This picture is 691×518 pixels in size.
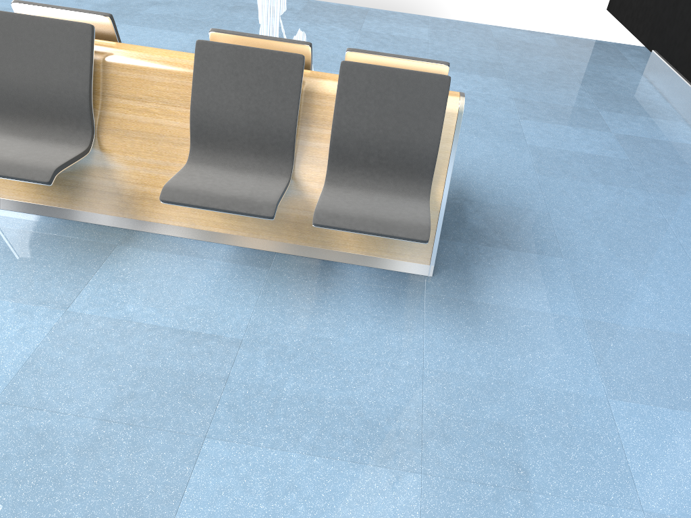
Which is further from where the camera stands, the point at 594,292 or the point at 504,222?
the point at 504,222

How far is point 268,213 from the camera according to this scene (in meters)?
2.50

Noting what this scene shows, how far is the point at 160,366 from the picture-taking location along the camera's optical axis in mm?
2262

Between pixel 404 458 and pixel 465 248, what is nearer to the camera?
pixel 404 458

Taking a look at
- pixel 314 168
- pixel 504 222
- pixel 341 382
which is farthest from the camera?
pixel 504 222

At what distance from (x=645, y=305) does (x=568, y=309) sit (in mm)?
415

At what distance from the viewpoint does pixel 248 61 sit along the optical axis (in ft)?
8.73

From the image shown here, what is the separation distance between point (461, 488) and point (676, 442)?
89 cm

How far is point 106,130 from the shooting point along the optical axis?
2854mm

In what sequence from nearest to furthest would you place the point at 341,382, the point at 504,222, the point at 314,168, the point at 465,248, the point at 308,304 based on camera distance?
the point at 341,382, the point at 308,304, the point at 314,168, the point at 465,248, the point at 504,222

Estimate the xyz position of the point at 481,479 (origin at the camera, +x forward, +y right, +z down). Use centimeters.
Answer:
(201, 46, 74)

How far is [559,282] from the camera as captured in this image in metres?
2.99

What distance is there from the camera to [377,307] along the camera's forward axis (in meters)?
2.68

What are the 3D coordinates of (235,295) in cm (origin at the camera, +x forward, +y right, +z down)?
(265, -49, 16)

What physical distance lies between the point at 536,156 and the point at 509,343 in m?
2.08

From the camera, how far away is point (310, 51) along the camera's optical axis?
111 inches

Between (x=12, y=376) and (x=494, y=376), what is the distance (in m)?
1.82

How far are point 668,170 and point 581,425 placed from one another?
2761mm

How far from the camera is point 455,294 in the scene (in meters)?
2.82

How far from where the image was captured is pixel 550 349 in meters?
2.58

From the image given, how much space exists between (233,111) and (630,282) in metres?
2.15

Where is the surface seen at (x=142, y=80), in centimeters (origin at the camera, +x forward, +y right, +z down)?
(278, -95, -83)

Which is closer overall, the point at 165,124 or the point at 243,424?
the point at 243,424
